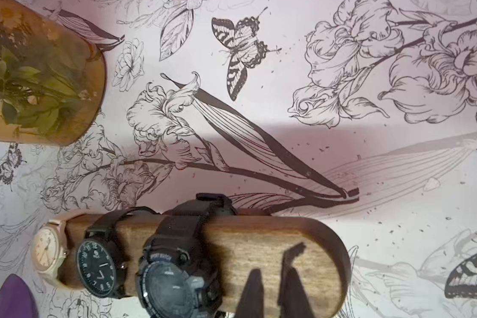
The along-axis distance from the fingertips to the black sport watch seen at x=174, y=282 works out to 44 mm.
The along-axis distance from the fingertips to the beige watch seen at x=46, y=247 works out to 93 mm.
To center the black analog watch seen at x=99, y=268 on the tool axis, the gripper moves 119 mm to the left and 85 mm down.
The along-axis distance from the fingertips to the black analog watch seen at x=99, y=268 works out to 72 mm.
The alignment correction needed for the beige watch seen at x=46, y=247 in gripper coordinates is 173 mm to the left and 91 mm down.
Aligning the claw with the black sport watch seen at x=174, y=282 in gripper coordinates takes 55 mm to the left and 60 mm down.
